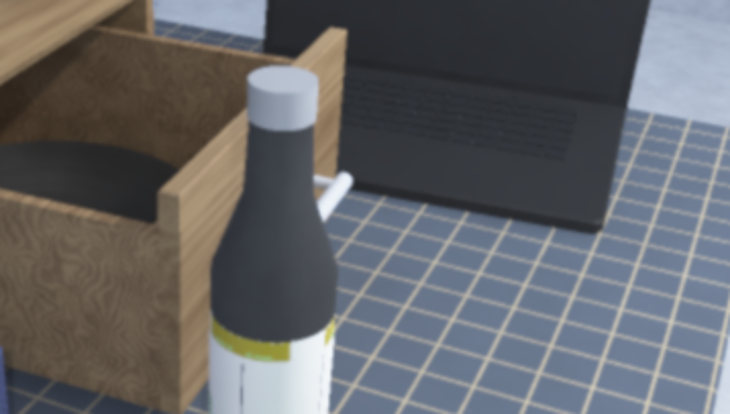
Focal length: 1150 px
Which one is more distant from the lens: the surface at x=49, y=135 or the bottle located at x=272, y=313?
The surface at x=49, y=135

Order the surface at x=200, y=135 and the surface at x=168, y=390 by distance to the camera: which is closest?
The surface at x=168, y=390

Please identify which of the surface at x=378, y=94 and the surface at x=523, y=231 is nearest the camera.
The surface at x=523, y=231

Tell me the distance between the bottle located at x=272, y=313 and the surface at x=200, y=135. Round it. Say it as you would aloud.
Fourteen inches

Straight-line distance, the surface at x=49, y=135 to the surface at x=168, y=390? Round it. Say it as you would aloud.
Thirteen inches

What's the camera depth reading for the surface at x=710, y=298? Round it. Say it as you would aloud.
Thirty-two inches

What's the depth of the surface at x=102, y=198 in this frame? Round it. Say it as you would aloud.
Thirty-three inches

